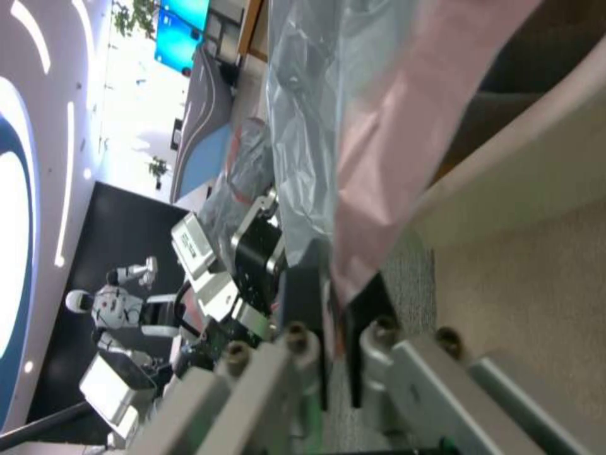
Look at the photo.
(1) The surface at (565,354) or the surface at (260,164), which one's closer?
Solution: the surface at (565,354)
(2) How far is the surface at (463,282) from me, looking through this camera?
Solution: 532 mm
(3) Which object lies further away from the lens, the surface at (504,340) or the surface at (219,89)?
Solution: the surface at (219,89)
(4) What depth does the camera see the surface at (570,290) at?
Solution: 385 mm
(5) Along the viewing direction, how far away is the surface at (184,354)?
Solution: 432 mm
